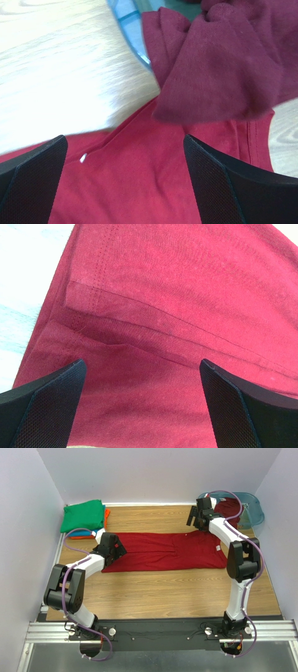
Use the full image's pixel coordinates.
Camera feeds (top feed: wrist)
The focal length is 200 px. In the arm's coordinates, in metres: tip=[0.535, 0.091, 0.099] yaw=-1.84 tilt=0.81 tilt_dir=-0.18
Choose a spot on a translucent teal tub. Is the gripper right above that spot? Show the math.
Translucent teal tub: at (128, 28)
Spot straight below the gripper: (134, 127)
Error right in the picture ~ 0.005 m, after correcting for the viewing angle (in raw pixels, the point is left of the landing spot)
Error up in the picture ~ 0.078 m
Picture right, in the arm's axes = (cos(yaw), sin(yaw)) = (cos(-1.84), sin(-1.84)) = (-0.266, -0.964)
Picture up, in the arm's axes = (-sin(yaw), cos(yaw)) = (0.964, -0.266)
Move = error right * picture right + error up * picture up = 0.005 * (-0.266, -0.964) + 0.078 * (0.964, -0.266) = (0.074, -0.026) m
Goal = tip + move = (0.535, 0.091) + (0.074, -0.026) = (0.609, 0.065) m
Length of the move = sqrt(0.074**2 + (-0.026)**2) = 0.078 m
Lined up (within 0.02 m)? 0.078 >= 0.02, so no
